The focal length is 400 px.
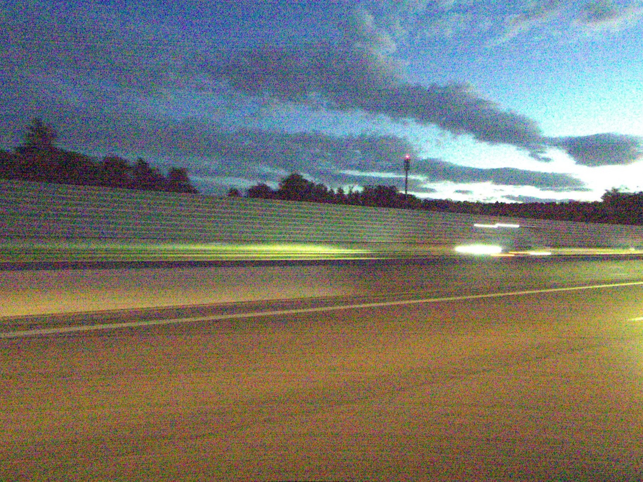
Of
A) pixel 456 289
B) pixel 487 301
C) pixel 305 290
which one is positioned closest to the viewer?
pixel 305 290

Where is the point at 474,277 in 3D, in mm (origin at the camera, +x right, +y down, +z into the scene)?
(5133, 1183, 13399)

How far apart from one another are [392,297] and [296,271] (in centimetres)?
294

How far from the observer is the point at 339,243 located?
33.6 m

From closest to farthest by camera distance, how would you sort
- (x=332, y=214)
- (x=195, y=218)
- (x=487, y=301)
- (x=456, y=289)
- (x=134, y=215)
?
(x=487, y=301) → (x=456, y=289) → (x=134, y=215) → (x=195, y=218) → (x=332, y=214)

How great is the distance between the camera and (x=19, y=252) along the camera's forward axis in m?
21.2

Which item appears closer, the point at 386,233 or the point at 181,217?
the point at 181,217

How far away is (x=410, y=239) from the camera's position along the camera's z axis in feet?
125

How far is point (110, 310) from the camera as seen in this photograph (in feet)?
24.8

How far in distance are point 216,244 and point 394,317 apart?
22044mm

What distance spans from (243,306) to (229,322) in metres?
1.64

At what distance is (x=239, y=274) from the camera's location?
357 inches

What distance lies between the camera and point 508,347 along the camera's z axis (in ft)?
19.5

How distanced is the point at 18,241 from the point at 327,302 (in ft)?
70.1

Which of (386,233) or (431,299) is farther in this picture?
(386,233)

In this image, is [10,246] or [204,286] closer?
[204,286]

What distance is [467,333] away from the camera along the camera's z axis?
6771 millimetres

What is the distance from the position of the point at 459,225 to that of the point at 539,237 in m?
7.98

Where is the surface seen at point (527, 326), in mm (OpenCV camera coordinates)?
(3861, 1543, 7540)

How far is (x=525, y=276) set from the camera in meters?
14.9

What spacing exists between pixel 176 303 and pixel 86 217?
1962 cm

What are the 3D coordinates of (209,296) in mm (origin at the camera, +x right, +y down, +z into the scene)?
(-2466, 1179, 8651)

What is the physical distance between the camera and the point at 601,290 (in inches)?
548
